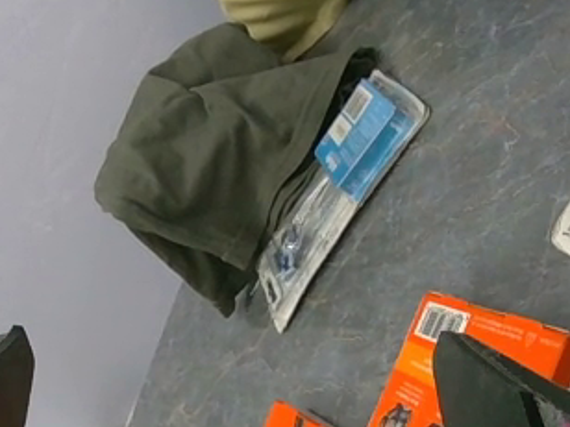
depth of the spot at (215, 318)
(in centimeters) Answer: 68 centimeters
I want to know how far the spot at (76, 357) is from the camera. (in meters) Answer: 0.85 meters
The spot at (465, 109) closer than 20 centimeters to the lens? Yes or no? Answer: no
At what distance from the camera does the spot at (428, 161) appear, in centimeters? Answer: 47 centimeters
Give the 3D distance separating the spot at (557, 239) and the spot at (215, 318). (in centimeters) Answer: 42 centimeters
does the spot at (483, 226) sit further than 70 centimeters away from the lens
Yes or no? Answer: no
